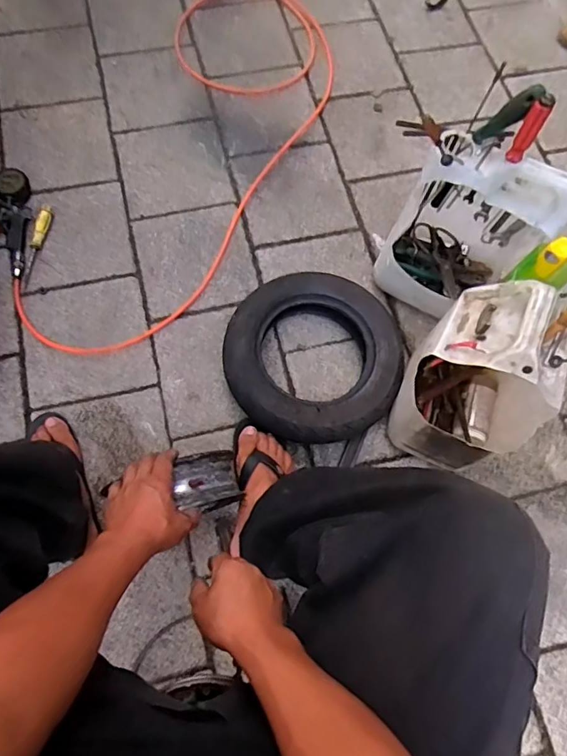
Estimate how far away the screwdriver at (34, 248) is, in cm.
104.9
